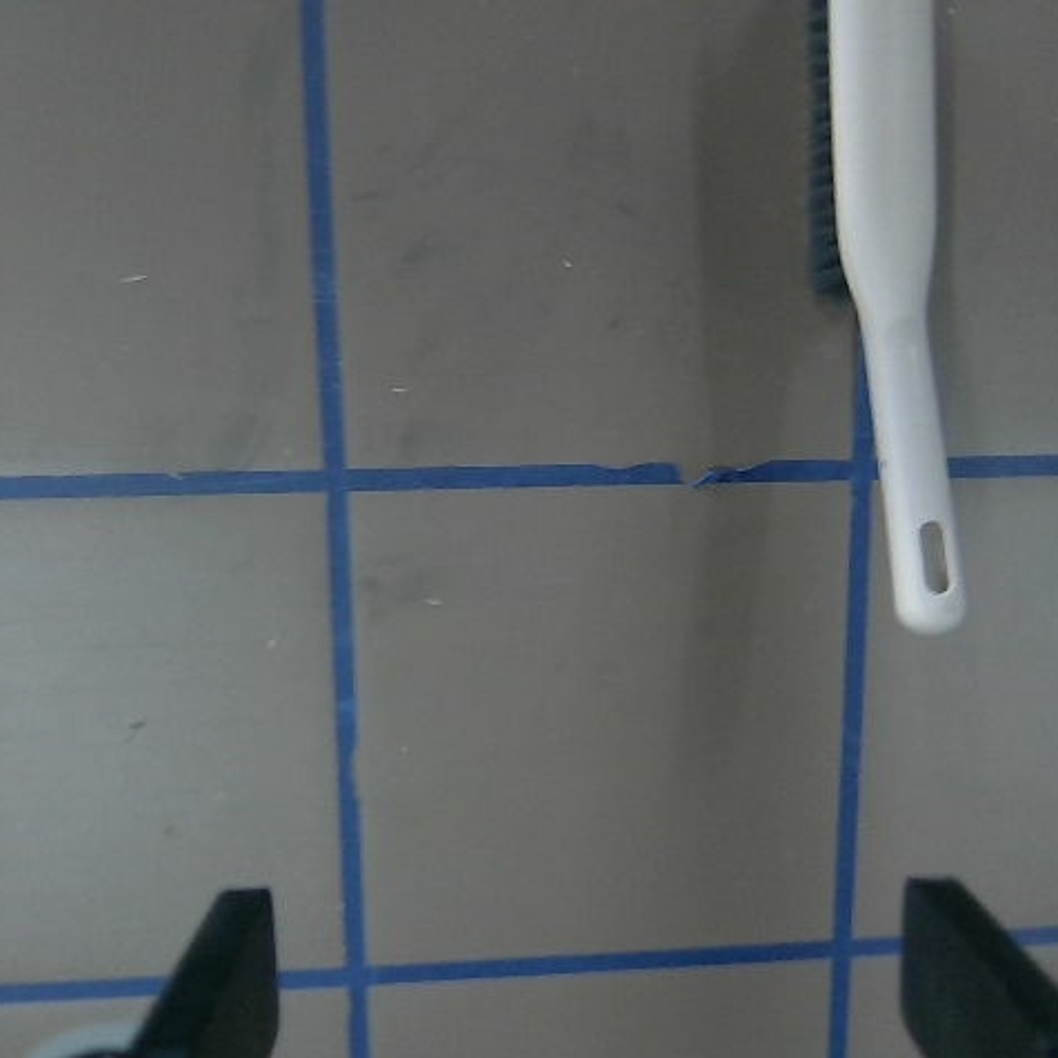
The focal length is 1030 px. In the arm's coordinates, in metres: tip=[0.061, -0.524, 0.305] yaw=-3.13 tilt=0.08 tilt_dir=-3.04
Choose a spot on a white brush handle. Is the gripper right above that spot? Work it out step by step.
White brush handle: pixel (881, 38)
Where the gripper would land: (484, 600)
Error right in the picture ≈ 0.151 m
Error up in the picture ≈ 0.217 m
Picture right, in the arm's axes = (cos(yaw), sin(yaw)) = (cos(-3.13), sin(-3.13)) = (-1.000, -0.012)
Picture up, in the arm's axes = (-sin(yaw), cos(yaw)) = (0.012, -1.000)
Move = error right × picture right + error up × picture up = 0.151 × (-1.000, -0.012) + 0.217 × (0.012, -1.000) = (-0.148, -0.219) m
Goal = tip + move = (0.061, -0.524) + (-0.148, -0.219) = (-0.087, -0.743) m
Distance to move = √((-0.148)² + (-0.219)²) = 0.264 m
Lined up (within 0.02 m)? 0.264 ≥ 0.02, so no
